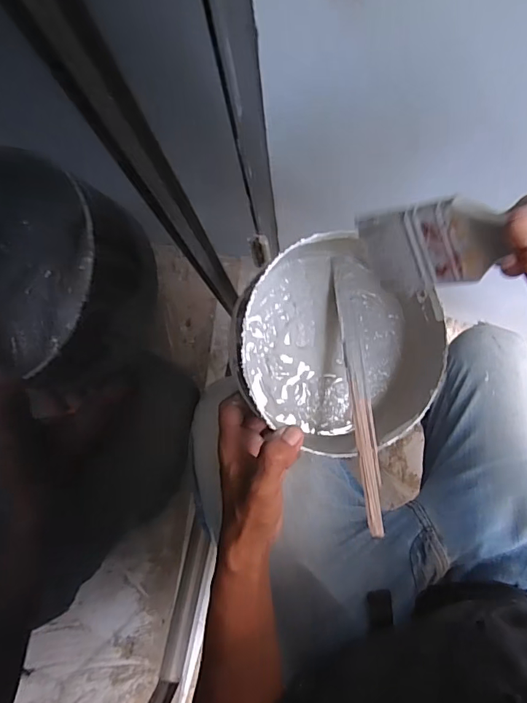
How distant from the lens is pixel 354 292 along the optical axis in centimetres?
41.4

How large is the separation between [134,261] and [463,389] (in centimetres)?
37.1

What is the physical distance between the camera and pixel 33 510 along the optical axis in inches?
15.30

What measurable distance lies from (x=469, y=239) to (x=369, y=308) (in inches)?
7.64

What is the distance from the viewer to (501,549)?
452mm

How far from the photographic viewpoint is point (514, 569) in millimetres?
444

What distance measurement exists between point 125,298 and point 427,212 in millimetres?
263

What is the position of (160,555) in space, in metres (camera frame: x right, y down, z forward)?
(-0.162, 0.339, 0.778)

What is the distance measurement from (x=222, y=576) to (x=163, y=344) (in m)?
0.21

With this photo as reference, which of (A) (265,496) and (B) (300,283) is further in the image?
(B) (300,283)

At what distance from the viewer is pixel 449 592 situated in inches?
18.06

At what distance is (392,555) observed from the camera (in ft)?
1.45

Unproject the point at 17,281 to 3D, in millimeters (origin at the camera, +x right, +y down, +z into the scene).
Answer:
(-203, -55, 459)

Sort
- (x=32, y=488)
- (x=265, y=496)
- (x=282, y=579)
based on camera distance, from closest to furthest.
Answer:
(x=265, y=496) < (x=32, y=488) < (x=282, y=579)

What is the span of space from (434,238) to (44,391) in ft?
0.97

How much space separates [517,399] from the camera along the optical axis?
0.48 metres

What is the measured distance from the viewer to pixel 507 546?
1.485 ft

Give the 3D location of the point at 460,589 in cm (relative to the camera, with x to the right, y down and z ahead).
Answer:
(21.5, 26.1, 45.4)

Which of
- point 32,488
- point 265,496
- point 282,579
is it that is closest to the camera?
point 265,496

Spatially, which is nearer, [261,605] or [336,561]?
[261,605]

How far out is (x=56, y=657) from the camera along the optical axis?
77.0 cm

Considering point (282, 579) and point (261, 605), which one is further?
point (282, 579)

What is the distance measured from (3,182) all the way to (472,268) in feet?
1.28
